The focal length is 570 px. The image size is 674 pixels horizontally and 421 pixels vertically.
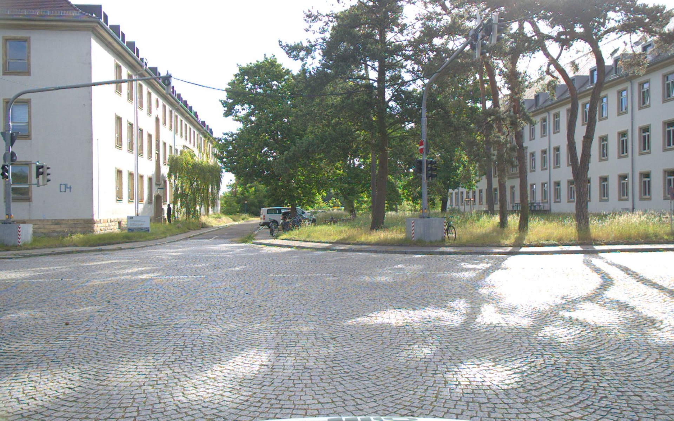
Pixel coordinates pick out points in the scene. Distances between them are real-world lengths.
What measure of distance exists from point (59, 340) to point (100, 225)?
29715mm

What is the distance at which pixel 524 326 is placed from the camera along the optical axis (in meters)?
7.57

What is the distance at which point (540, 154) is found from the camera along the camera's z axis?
210 feet

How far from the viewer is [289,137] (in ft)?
134

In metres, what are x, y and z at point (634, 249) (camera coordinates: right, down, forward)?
(10.74, 1.49, 20.83)

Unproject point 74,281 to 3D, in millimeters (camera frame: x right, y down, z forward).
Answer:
(-6111, 1609, 12921)

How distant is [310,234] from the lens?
1114 inches

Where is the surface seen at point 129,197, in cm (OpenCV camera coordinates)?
(-1531, -67, 4073)

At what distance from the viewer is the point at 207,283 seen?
12044mm

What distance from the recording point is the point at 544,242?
2235 centimetres

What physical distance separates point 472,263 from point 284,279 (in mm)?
5800

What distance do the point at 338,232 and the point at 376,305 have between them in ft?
69.1

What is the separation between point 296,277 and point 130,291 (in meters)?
3.65

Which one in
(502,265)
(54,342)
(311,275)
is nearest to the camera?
(54,342)

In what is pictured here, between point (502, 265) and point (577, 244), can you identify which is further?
point (577, 244)

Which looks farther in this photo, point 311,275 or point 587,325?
point 311,275

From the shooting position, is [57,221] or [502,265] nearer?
[502,265]

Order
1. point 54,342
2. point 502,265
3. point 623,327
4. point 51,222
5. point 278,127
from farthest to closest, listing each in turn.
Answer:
point 278,127 > point 51,222 > point 502,265 > point 623,327 > point 54,342

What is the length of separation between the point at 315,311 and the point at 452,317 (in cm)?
208

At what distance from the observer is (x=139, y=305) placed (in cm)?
951

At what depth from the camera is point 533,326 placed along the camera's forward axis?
24.8 feet

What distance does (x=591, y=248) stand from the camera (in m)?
20.9

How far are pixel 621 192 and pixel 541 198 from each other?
1489 cm
